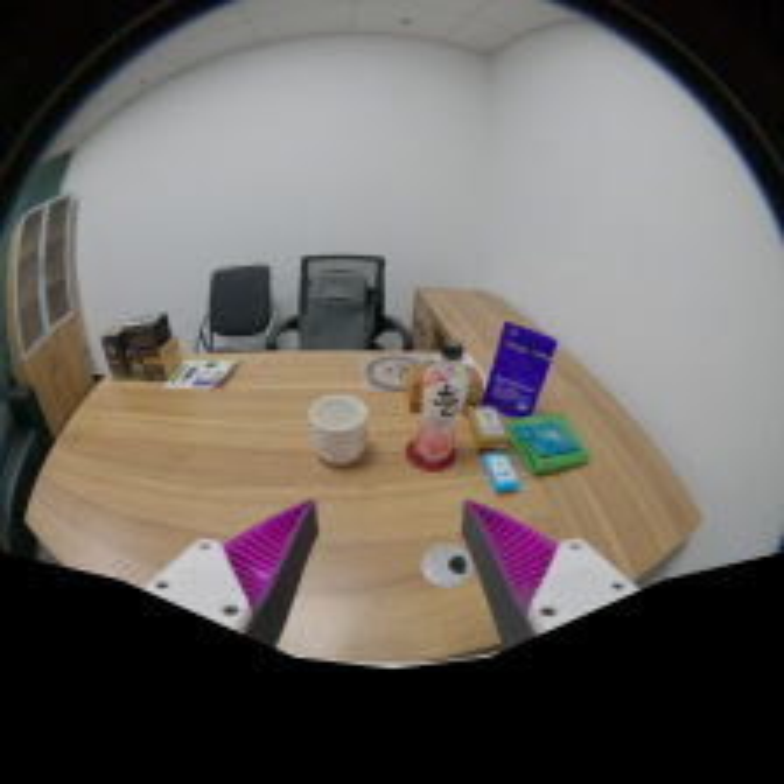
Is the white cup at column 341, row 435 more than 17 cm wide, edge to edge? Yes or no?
no
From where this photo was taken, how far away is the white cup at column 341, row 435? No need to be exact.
That's 18 in.
